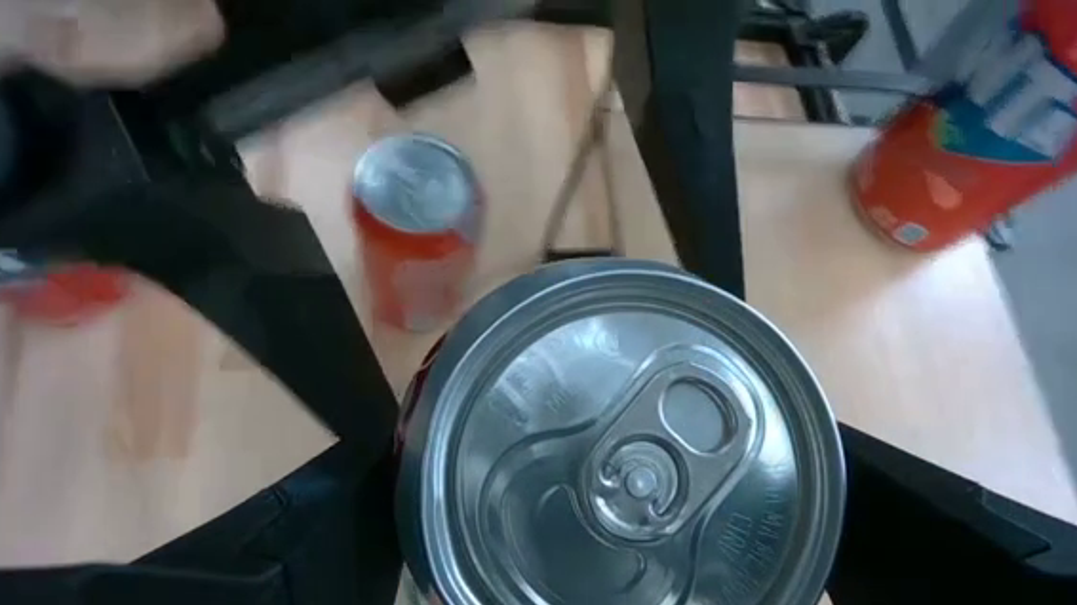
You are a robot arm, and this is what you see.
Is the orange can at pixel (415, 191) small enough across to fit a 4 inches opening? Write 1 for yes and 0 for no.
1
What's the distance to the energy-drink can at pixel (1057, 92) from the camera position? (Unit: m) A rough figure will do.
around 0.21 meters
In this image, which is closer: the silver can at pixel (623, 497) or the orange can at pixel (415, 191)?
the silver can
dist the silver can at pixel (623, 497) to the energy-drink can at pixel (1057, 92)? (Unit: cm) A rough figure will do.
around 24 centimeters
